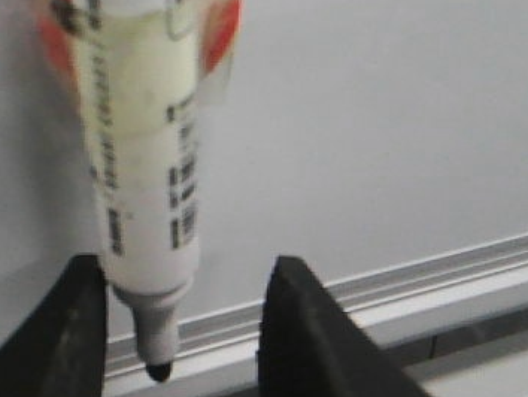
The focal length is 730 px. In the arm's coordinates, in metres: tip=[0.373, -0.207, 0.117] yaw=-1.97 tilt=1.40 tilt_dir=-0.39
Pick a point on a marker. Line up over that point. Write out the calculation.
Marker: pixel (134, 69)
Where the gripper would land: (184, 307)
Error right in the image ≈ -0.005 m
Error up in the image ≈ -0.004 m
Image right, in the arm's axes = (cos(yaw), sin(yaw)) = (cos(-1.97), sin(-1.97)) = (-0.389, -0.921)
Image up, in the arm's axes = (-sin(yaw), cos(yaw)) = (0.921, -0.389)
Move = error right · image right + error up · image up = -0.005 · (-0.389, -0.921) + (-0.004) · (0.921, -0.389) = (-0.002, 0.006) m
Goal = tip + move = (0.373, -0.207) + (-0.002, 0.006) = (0.371, -0.201) m
Distance to move = √((-0.002)² + 0.006²) = 0.006 m
Already lined up (within 0.02 m)? 0.006 < 0.02, so yes
